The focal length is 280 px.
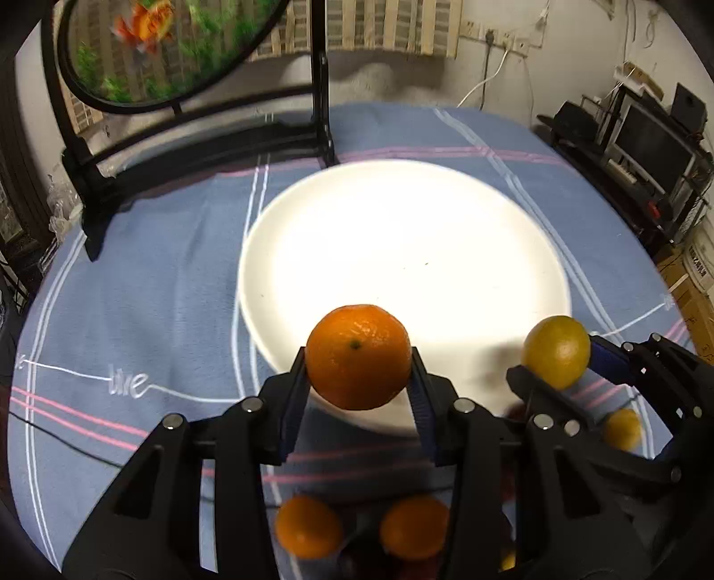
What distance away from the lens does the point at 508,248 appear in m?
0.227

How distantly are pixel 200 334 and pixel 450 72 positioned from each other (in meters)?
1.095

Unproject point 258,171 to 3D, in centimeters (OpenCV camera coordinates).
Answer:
(-12.6, -14.4, 31.7)

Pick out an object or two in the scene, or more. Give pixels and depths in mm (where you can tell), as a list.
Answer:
- round blue tablecloth (147, 312): 188 mm
- orange tangerine (358, 356): 96 mm
- black-framed round screen (147, 49)
- white plate (402, 250): 229 mm

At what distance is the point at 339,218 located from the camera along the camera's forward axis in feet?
0.806

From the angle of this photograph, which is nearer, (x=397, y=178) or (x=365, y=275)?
(x=365, y=275)

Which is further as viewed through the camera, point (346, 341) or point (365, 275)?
point (365, 275)

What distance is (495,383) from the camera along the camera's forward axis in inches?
6.08

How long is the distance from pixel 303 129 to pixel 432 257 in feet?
0.717

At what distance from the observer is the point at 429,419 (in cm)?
7.7

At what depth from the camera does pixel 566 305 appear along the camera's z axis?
16.3 centimetres

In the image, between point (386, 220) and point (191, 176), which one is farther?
point (191, 176)

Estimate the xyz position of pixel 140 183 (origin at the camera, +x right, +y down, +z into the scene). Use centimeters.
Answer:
(-29.0, -13.4, 26.5)

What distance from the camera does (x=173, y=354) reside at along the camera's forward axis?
0.171m

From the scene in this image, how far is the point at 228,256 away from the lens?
22.6 centimetres

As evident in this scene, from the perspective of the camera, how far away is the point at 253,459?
0.180ft

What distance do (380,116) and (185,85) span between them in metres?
0.310

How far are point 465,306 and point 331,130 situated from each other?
1.058 feet
